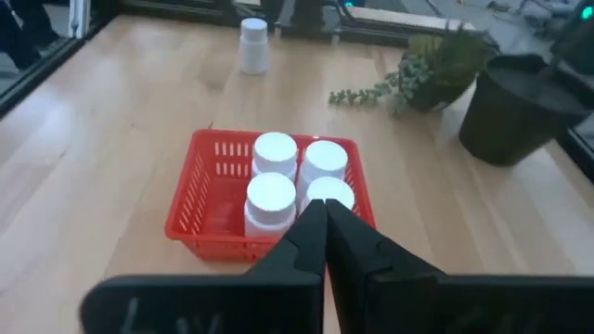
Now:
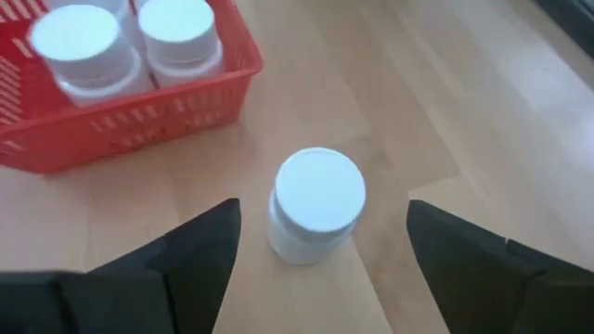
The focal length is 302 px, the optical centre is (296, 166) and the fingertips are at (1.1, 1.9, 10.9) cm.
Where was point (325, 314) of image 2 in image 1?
out of view
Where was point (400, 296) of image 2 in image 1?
out of view
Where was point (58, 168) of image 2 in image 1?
[213, 259]
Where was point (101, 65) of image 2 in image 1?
[279, 214]
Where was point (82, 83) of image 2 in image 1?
[260, 220]
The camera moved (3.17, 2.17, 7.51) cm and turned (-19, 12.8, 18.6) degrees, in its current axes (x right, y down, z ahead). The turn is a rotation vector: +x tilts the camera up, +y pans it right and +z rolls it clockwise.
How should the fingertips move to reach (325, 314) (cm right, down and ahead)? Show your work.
In image 1: out of view, so can't triangulate
Depth by eye ≈ 16.5 cm
Right of the camera = (x - centre x) · depth / focal length = (325 - 296) · 16.5 / 302 = 1.6 cm
Down from the camera = (y - centre y) · depth / focal length = (314 - 166) · 16.5 / 302 = 8.1 cm
Offset = (right, down, depth) - fingertips = (1.6, 8.1, 16.5) - (1.1, 1.9, 10.9) = (0.5, 6.2, 5.6) cm
Would the fingertips close on that exact spot? no
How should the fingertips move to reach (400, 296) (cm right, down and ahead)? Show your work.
In image 1: out of view, so can't triangulate
Depth by eye ≈ 17.4 cm
Right of the camera = (x - centre x) · depth / focal length = (400 - 296) · 17.4 / 302 = 6.0 cm
Down from the camera = (y - centre y) · depth / focal length = (296 - 166) · 17.4 / 302 = 7.5 cm
Offset = (right, down, depth) - fingertips = (6.0, 7.5, 17.4) - (1.1, 1.9, 10.9) = (4.9, 5.6, 6.5) cm
Would the fingertips close on that exact spot? no
